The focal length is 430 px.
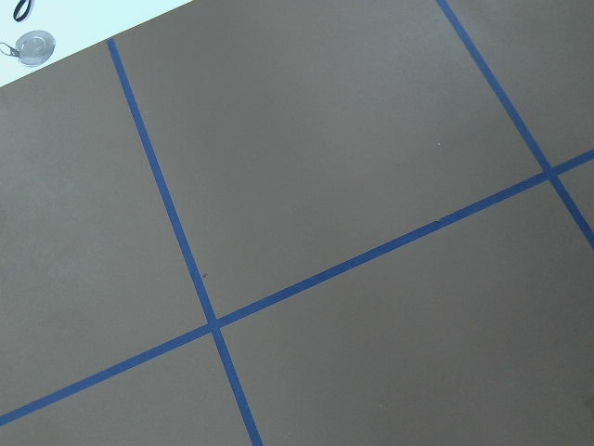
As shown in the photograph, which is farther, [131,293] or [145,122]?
[145,122]

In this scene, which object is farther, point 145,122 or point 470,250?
point 145,122

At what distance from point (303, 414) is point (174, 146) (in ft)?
1.110

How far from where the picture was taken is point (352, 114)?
1.675 ft

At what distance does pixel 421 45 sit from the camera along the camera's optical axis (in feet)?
1.715

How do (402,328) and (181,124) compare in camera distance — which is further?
(181,124)

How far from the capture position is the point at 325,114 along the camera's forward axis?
514mm

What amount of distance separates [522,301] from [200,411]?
354 mm

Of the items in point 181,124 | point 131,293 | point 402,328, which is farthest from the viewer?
point 181,124

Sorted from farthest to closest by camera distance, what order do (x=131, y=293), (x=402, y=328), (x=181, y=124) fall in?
1. (x=181, y=124)
2. (x=131, y=293)
3. (x=402, y=328)

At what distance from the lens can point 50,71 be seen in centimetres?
56.3

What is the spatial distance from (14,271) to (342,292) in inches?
15.10

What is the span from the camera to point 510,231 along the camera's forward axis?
0.463 metres

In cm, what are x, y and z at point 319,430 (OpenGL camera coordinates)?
(2.3, -20.8, -43.6)

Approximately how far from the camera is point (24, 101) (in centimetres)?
55.7

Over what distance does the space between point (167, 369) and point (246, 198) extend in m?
0.206

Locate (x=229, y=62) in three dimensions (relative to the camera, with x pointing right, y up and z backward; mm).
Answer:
(-85, 204, -542)

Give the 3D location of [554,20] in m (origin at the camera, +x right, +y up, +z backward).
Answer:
(0.309, 0.245, -0.514)

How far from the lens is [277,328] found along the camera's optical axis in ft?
1.517

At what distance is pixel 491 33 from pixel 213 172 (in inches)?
14.66

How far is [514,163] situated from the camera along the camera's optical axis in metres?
0.479

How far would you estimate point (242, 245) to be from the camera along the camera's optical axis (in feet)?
1.597

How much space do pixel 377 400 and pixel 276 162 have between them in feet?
0.925
